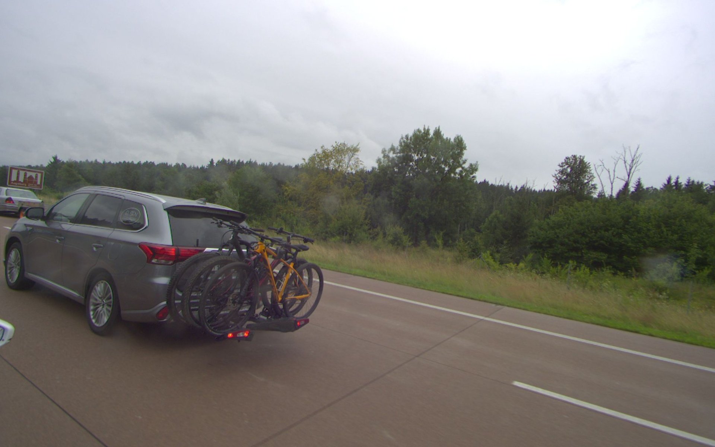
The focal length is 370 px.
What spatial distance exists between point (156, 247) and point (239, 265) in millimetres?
1099

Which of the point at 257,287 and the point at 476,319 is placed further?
the point at 476,319

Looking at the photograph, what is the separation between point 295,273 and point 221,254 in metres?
0.68

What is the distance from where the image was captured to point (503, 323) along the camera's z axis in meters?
8.02

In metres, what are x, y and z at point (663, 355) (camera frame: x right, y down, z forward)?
(5.75, 2.23, 6.94)

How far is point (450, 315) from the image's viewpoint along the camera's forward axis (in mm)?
8204

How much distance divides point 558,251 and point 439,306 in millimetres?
28357

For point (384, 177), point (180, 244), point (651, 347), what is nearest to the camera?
point (180, 244)

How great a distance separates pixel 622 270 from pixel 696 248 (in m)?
5.03

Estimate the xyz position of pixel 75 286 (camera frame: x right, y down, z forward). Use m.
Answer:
(-3.41, 0.61, 4.42)

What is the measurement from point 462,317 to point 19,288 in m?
7.95

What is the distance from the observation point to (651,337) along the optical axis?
28.8 feet

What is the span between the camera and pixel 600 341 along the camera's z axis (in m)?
7.48

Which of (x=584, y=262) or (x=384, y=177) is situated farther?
(x=384, y=177)

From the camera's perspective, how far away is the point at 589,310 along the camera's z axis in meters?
13.1

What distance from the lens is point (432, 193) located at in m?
42.5

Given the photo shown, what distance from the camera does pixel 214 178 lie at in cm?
6583

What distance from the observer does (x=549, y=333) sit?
7.54 meters

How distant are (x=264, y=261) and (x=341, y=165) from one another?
4916 centimetres

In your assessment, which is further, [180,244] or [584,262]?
[584,262]

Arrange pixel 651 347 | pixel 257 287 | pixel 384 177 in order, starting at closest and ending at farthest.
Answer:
pixel 257 287
pixel 651 347
pixel 384 177

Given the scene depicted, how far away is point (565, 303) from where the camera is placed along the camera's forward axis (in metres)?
13.5

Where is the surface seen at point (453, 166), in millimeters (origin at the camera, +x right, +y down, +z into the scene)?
(10116, -6883, 39368)
